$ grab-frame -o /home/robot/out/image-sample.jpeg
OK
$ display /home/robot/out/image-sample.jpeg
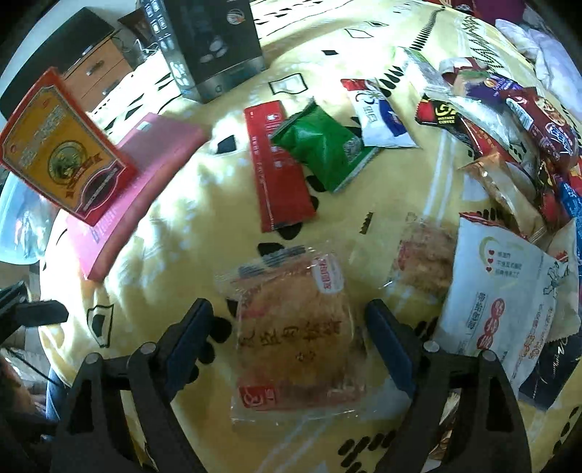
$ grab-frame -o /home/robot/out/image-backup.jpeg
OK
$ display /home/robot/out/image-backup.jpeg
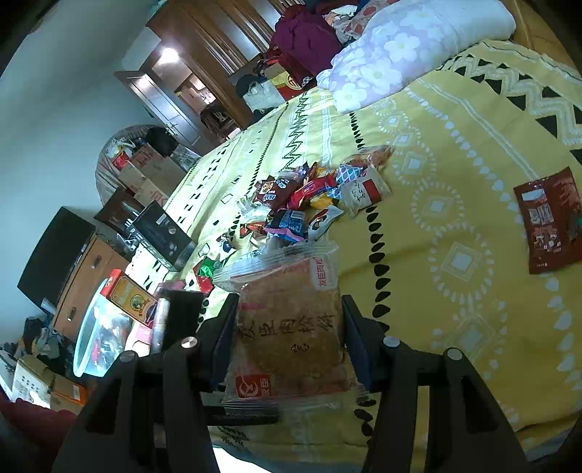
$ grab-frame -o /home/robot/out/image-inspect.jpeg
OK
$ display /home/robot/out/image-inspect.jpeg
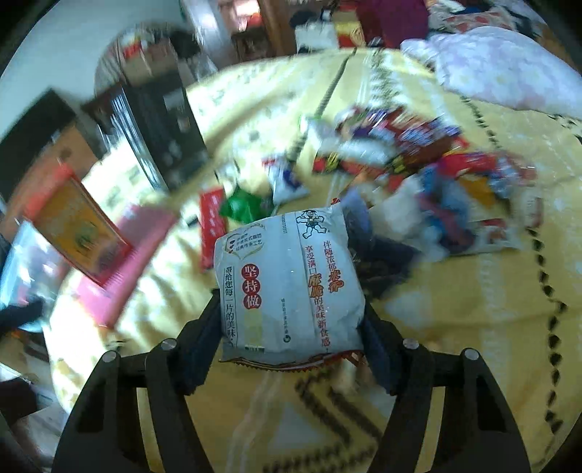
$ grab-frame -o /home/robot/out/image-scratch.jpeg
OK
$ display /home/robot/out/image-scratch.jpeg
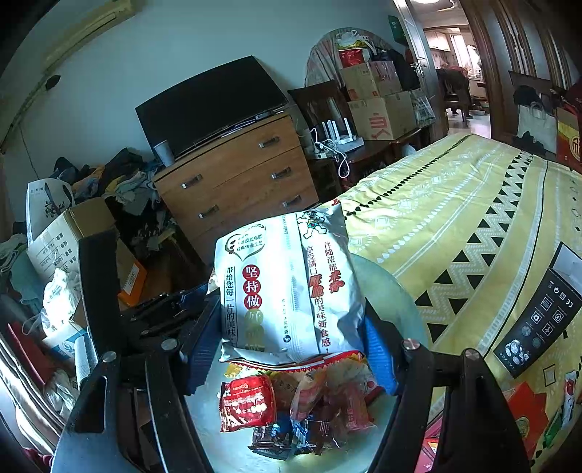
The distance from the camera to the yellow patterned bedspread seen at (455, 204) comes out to 0.477 metres.
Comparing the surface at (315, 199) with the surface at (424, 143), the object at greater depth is the surface at (424, 143).
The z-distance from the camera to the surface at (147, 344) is 0.111 metres.
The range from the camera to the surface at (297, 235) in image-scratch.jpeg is 0.111 metres.
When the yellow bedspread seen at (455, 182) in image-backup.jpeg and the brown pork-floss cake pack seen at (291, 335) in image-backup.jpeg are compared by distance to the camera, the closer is the brown pork-floss cake pack.
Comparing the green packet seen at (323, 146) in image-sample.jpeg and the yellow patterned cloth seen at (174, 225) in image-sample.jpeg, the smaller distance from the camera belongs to the green packet.
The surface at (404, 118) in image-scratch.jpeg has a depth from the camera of 1.308 metres.
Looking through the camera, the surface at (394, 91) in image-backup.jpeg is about 0.473 metres away.
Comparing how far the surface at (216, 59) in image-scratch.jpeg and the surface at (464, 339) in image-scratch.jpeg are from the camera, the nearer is the surface at (464, 339) in image-scratch.jpeg.
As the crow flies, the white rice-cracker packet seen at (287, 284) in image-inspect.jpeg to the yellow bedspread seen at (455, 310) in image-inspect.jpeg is 0.129 metres.
